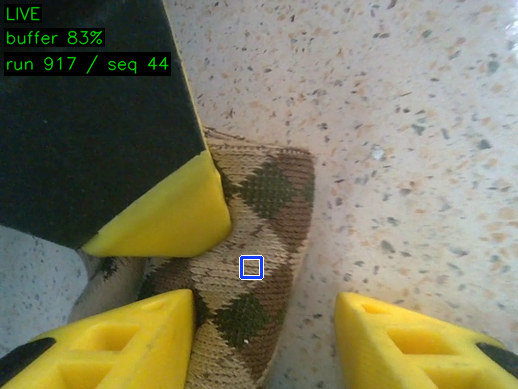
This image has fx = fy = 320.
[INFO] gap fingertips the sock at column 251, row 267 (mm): 13
